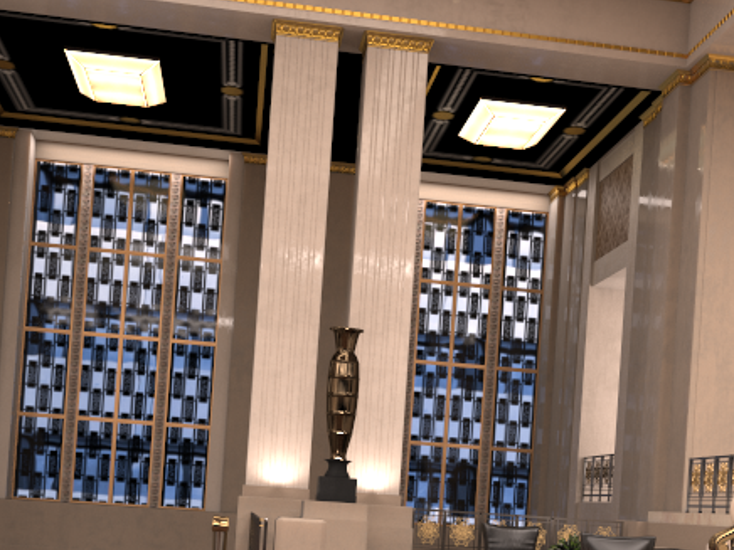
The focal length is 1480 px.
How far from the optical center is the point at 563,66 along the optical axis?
59.6 feet

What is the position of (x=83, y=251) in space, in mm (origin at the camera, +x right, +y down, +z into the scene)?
(-4441, -320, 24283)

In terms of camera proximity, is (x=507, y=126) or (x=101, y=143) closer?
(x=507, y=126)

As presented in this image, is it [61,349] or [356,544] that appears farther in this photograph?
[61,349]

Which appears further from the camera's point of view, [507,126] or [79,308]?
[79,308]

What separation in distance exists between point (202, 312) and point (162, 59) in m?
5.39

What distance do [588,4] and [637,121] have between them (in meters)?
2.93

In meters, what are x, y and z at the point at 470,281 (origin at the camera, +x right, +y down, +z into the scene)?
(1.72, 0.11, 24.80)

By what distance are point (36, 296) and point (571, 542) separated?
496 inches

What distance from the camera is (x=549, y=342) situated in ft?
79.1

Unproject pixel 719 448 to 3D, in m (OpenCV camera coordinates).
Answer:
(4.01, 1.94, 16.55)

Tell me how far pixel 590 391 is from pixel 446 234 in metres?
4.19

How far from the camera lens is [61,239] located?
24.3m

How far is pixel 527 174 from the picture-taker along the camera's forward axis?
24.3 metres

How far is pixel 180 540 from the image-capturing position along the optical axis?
22792 millimetres

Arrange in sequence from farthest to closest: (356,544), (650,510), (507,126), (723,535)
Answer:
1. (507,126)
2. (650,510)
3. (356,544)
4. (723,535)

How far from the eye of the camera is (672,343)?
17.4 m

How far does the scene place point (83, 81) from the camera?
20955 millimetres

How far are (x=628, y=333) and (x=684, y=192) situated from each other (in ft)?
8.80

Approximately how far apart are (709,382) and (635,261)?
3.34m

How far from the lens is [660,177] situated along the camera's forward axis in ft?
59.9

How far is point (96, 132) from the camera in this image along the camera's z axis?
23778mm

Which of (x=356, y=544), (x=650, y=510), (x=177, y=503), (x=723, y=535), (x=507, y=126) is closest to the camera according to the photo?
(x=723, y=535)
